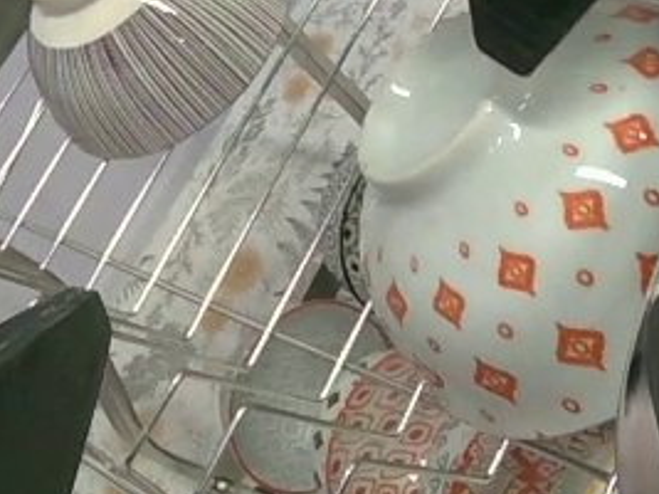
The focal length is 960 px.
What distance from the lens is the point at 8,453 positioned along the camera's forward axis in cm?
11.6

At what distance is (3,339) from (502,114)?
12.4 centimetres

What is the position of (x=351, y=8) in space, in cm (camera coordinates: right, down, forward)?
(2.1, -21.6, 85.9)

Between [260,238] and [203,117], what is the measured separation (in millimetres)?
446

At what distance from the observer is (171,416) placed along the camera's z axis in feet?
2.482

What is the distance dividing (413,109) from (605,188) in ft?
0.171

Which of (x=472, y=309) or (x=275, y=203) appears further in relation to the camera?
(x=275, y=203)

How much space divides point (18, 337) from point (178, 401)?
650 mm

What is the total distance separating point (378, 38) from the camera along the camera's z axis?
824mm

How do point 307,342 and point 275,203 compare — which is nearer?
point 307,342

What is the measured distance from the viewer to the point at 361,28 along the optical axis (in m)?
0.806

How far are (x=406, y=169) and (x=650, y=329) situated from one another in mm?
85

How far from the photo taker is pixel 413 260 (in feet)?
0.761

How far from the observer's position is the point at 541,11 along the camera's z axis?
168 mm

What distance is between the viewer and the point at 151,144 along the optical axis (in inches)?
14.04

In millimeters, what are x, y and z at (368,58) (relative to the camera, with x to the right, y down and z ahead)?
(35, -163, 819)

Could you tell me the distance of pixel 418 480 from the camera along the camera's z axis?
1.731 feet

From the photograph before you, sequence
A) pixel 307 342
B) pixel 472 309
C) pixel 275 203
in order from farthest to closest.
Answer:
pixel 275 203, pixel 307 342, pixel 472 309

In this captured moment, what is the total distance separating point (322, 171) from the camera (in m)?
0.789

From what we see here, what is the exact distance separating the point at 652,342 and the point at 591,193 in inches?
2.29

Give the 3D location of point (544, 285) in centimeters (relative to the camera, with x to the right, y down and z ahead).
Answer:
(4.7, 0.8, 20.7)

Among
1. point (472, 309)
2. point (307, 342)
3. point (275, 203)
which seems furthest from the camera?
point (275, 203)
